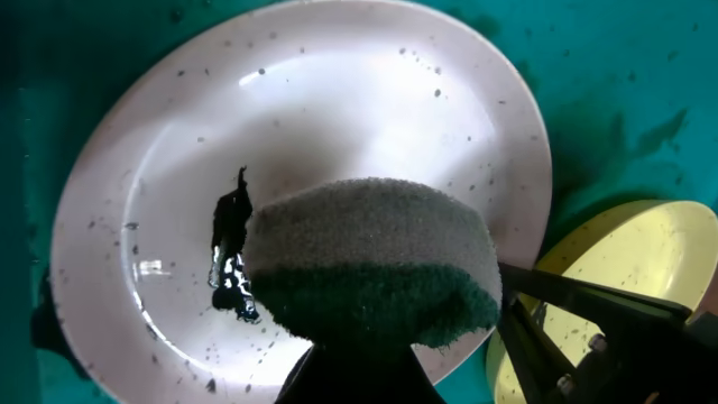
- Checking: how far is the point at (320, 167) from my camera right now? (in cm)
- That's 13.9 centimetres.
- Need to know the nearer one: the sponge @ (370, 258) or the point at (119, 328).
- The sponge @ (370, 258).
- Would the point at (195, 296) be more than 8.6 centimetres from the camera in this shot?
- yep
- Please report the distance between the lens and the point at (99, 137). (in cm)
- Its depth is about 10.7 centimetres.
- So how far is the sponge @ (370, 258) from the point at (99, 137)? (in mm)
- Best guess: 95 millimetres.
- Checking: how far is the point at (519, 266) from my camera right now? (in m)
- About 0.195 metres.
